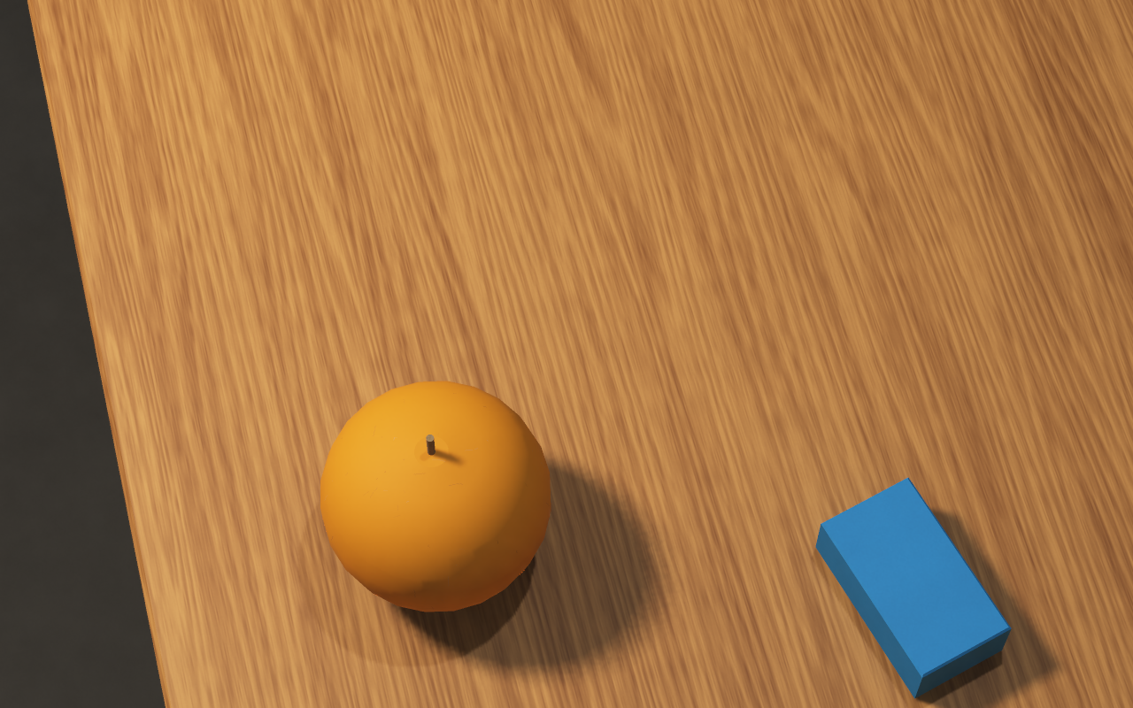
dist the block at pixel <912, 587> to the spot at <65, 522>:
0.859 m
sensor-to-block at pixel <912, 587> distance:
0.845 m
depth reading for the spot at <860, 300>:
0.917 m
